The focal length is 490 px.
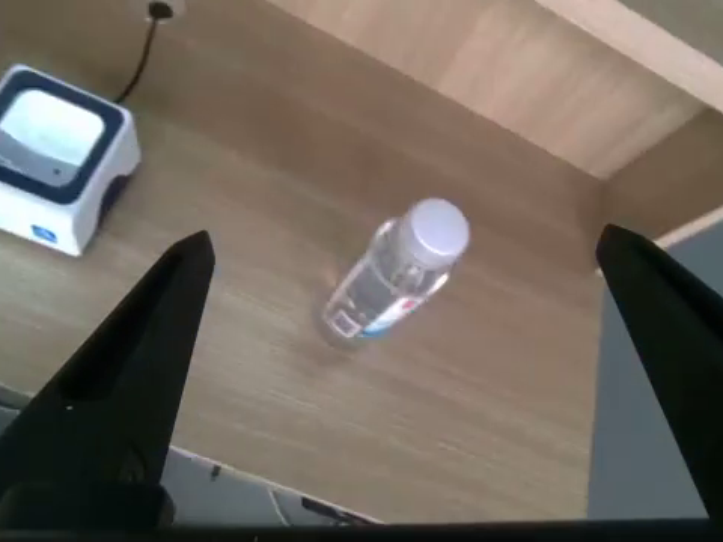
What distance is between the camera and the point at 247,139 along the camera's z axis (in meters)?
0.480

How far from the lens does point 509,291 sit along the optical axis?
526mm

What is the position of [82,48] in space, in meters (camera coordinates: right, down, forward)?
(-0.261, -0.208, 0.458)

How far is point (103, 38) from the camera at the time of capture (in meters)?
0.468

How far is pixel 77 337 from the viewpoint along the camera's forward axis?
37.6cm

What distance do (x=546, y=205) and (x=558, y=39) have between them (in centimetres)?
18.2

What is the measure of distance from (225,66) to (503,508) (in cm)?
50.2

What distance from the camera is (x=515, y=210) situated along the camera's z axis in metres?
0.567

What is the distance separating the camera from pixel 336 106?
52.2 centimetres

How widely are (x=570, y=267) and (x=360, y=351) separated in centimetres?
27.9

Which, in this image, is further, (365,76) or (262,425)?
(365,76)

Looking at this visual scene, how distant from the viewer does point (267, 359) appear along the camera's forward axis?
0.421 metres

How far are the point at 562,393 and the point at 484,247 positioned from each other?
172 millimetres

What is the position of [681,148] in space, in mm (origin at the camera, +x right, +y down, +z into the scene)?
(338, -130, 516)

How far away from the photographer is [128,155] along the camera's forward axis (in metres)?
0.407

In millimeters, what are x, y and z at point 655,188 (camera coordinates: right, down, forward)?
(319, -89, 529)

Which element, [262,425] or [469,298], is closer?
[262,425]

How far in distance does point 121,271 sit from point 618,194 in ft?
1.782

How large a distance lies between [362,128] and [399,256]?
0.274 meters

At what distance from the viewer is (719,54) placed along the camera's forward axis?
0.363m

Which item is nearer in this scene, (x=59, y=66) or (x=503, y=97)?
(x=59, y=66)
